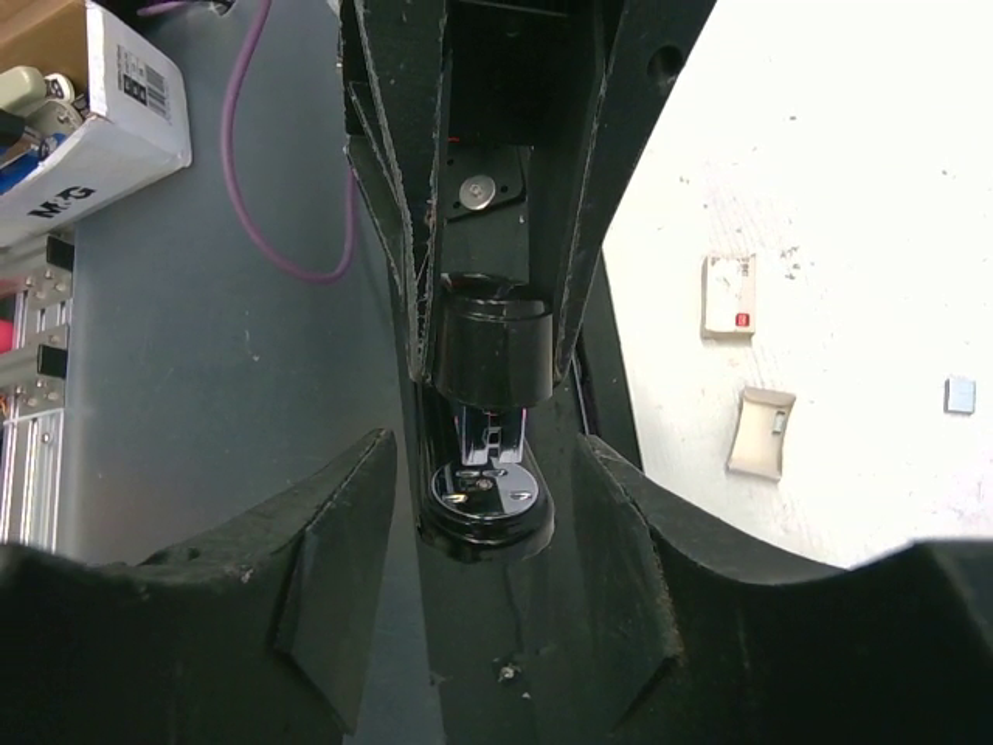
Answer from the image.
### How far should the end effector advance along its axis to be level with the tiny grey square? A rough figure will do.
0.13 m.

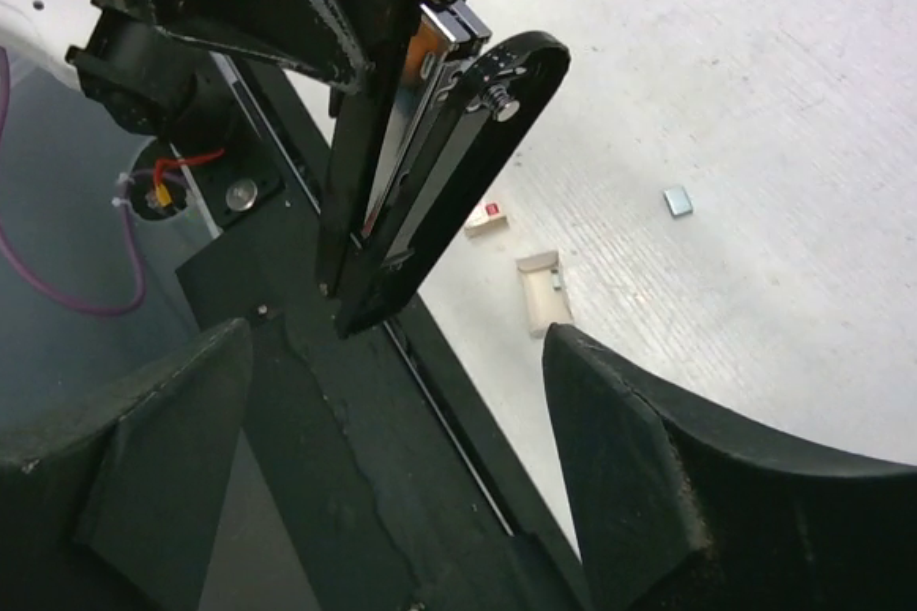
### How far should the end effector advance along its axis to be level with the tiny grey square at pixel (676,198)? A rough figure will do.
0.21 m.

